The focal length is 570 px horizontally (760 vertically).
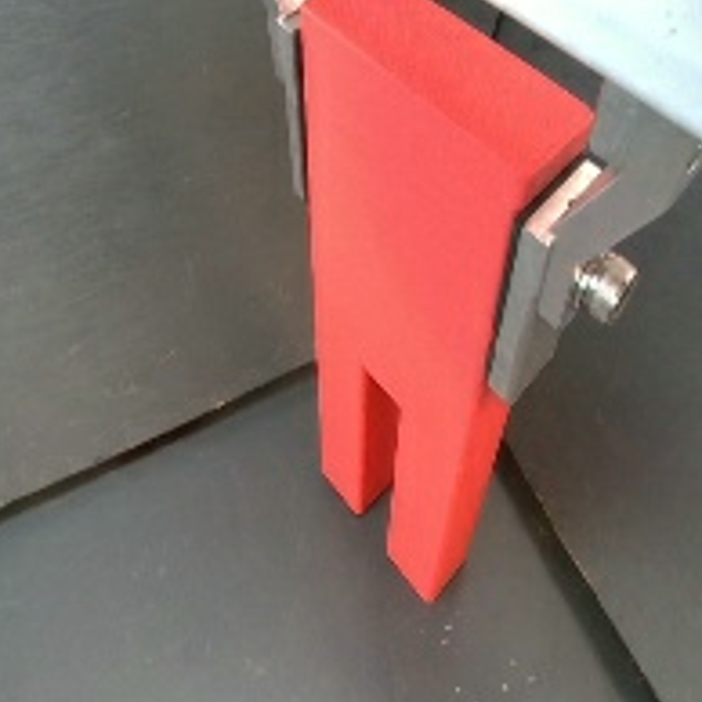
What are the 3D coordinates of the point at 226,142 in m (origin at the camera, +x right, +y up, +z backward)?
(-0.054, 0.068, -0.250)

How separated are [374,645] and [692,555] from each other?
0.113 m

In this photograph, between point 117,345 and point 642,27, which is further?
point 117,345

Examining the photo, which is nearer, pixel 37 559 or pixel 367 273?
pixel 367 273

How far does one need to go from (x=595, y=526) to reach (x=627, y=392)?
40 mm

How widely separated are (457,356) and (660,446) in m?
0.106

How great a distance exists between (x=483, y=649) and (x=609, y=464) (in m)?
0.070

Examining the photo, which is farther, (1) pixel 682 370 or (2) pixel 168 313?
(2) pixel 168 313

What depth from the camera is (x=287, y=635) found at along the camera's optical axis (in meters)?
0.211

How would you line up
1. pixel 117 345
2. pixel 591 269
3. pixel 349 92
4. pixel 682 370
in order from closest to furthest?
pixel 591 269, pixel 349 92, pixel 682 370, pixel 117 345

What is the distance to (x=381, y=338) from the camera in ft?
0.529

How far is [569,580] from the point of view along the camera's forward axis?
0.217 meters

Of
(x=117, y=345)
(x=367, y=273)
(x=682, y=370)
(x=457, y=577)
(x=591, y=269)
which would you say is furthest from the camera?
(x=117, y=345)

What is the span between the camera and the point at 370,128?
12.8 cm

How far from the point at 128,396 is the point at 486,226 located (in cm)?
18.3

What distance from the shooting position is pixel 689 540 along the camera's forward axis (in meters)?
0.185

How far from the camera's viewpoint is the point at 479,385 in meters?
0.137

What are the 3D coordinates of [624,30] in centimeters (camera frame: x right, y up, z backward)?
(3.5, 3.1, -7.1)

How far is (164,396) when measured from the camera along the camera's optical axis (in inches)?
9.81

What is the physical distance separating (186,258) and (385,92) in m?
0.150

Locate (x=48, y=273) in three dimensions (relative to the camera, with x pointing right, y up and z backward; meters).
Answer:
(-0.122, 0.023, -0.234)

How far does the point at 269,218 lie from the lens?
257mm

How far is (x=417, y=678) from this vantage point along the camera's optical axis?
20.1cm
